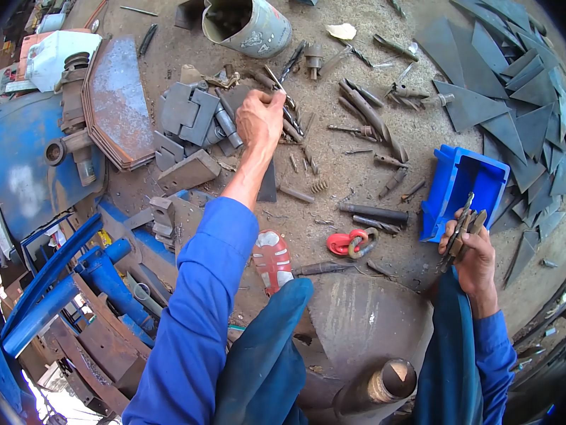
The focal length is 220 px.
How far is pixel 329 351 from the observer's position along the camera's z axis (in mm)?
378

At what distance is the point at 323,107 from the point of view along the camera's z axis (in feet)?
1.22

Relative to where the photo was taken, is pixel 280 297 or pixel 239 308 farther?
pixel 239 308

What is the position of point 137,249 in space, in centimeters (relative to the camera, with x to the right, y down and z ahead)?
(-56.3, 14.3, 69.8)

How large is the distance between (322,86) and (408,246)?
38.5 cm

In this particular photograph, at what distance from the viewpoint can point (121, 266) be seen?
1.01 meters

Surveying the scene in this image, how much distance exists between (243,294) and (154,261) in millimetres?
365

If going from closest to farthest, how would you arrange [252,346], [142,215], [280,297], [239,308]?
[252,346] → [280,297] → [142,215] → [239,308]

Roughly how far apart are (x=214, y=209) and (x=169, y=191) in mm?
342

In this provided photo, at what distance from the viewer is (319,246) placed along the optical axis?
509mm

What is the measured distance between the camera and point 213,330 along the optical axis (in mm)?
221

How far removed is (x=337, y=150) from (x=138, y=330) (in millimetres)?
603

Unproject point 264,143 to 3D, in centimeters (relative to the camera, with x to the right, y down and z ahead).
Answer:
(-2.8, -10.8, 32.7)

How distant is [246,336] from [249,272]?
0.989 feet

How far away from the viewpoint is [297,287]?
15.27 inches

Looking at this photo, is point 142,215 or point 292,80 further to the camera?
point 142,215

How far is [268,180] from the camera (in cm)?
47.4

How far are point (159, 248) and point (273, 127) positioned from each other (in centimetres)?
61.9

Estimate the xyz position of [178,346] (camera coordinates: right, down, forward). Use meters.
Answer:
(-0.114, 0.145, 0.184)

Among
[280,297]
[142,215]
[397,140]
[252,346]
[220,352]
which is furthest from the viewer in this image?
[142,215]

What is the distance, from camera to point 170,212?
0.50 metres

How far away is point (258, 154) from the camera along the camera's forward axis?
0.33 m

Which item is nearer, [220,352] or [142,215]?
[220,352]
